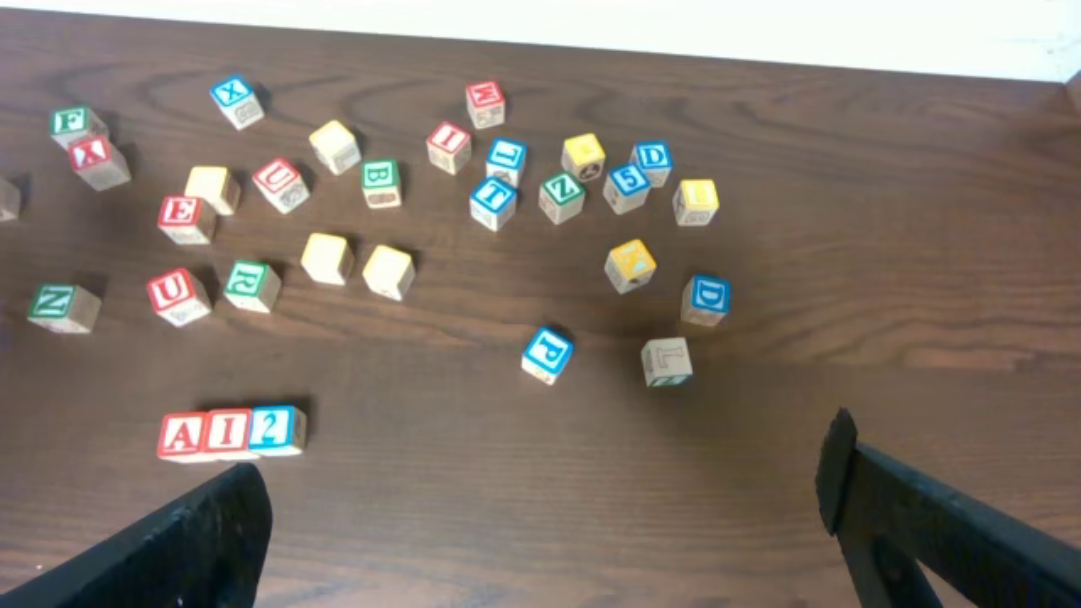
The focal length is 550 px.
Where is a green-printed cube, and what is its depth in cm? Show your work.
Pixel: (254, 286)
Edges: (247, 309), (259, 262)
Apparent size = √((259 - 247)² + (309 - 262)²) = 49 px
Real size ≈ 4.0 cm
Depth = focal length · real size / apparent size = 550 · 4.0 / 49 = 44.9 cm
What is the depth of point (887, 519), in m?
0.07
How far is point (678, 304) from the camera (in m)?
0.48
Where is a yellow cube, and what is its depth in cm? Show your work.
Pixel: (328, 259)
Edges: (321, 280), (335, 237)
Apparent size = √((335 - 321)² + (280 - 237)²) = 45 px
Real size ≈ 3.8 cm
Depth = focal length · real size / apparent size = 550 · 3.8 / 45 = 46.4 cm
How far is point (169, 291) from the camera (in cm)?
42.5
